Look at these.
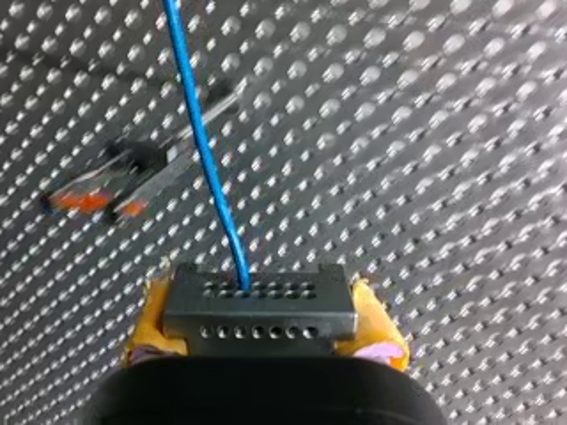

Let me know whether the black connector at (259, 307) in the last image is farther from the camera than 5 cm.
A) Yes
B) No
A) Yes

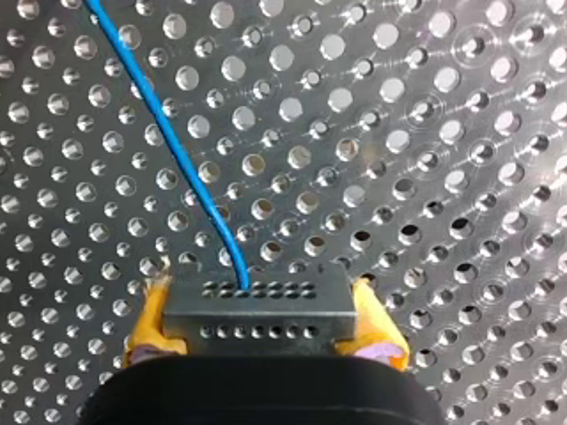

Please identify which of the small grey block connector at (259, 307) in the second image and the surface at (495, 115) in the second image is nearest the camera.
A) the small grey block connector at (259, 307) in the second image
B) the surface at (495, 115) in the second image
A) the small grey block connector at (259, 307) in the second image

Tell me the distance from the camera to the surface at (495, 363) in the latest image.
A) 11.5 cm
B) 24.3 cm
B) 24.3 cm

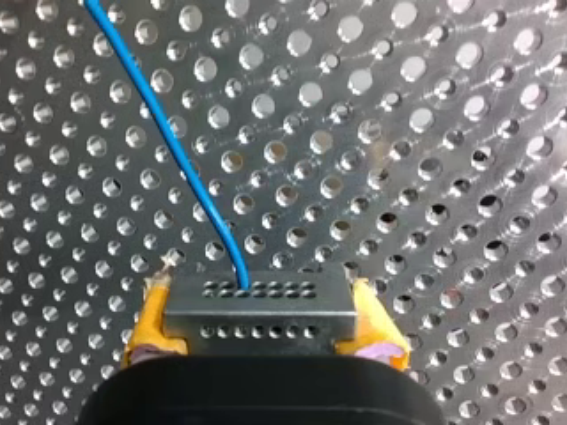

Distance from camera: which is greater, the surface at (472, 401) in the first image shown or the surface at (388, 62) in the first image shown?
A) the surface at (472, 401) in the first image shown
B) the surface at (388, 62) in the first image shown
A) the surface at (472, 401) in the first image shown

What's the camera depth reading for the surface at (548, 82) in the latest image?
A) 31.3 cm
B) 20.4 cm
B) 20.4 cm

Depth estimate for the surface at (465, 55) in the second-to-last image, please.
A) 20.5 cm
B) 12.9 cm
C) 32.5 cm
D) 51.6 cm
A) 20.5 cm

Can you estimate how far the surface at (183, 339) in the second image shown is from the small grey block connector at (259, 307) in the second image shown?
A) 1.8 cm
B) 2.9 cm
A) 1.8 cm

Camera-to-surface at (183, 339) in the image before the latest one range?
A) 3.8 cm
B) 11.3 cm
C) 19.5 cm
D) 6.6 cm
B) 11.3 cm

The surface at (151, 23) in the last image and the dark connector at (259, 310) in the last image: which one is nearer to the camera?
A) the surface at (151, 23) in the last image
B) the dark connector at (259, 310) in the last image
B) the dark connector at (259, 310) in the last image

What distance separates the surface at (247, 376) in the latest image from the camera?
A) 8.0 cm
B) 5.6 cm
A) 8.0 cm

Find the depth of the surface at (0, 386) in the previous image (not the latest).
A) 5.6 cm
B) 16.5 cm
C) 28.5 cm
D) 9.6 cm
C) 28.5 cm

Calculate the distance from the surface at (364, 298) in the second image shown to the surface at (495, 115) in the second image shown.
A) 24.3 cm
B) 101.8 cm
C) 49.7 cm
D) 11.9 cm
D) 11.9 cm

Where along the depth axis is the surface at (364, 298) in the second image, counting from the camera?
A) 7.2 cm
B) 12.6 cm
B) 12.6 cm

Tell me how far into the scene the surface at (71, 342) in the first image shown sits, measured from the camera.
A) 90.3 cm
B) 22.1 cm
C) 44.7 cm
C) 44.7 cm

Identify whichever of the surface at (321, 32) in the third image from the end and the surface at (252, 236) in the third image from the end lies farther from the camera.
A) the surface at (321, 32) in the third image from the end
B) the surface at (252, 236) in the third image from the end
B) the surface at (252, 236) in the third image from the end

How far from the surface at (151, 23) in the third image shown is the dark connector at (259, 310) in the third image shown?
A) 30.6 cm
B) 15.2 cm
B) 15.2 cm

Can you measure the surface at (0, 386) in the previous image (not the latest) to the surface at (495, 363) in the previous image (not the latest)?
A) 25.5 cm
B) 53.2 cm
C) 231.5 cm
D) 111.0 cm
A) 25.5 cm

